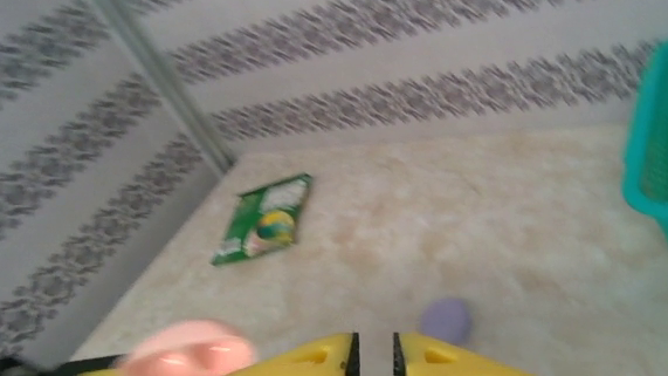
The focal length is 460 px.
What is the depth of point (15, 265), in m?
0.643
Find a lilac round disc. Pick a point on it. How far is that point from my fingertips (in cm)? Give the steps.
Where the fingertips would meet: pixel (377, 355), depth ≈ 9.3 cm
Lilac round disc: pixel (446, 320), depth ≈ 45.2 cm
Forward = object depth - fingertip depth = 45.2 - 9.3 = 35.9 cm
Right of the fingertips ≈ 7.0 cm
Down from the fingertips ≈ 10.1 cm
Total distance = √(forward² + right² + down²) = √(35.9² + 7.0² + 10.1²) = 37.9 cm
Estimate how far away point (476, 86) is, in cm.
62.0
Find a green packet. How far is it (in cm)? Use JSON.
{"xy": [261, 228], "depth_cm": 65.8}
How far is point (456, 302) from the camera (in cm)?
46.2
